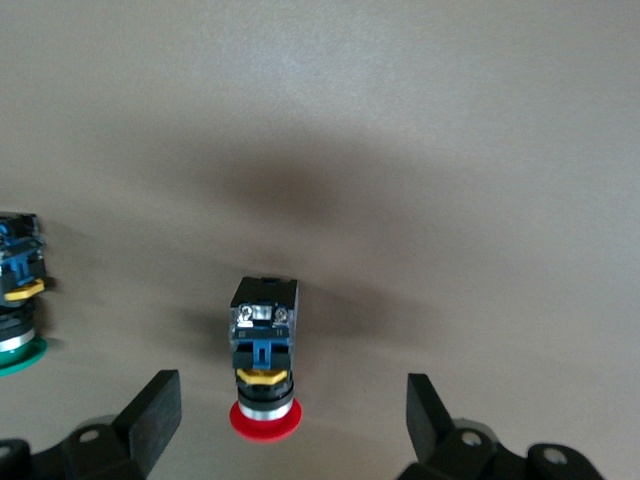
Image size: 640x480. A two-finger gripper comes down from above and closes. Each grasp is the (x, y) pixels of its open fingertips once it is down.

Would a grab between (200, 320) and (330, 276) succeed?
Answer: Yes

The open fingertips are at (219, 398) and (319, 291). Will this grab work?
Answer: Yes

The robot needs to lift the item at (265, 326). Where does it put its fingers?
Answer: [[220, 343], [316, 352]]

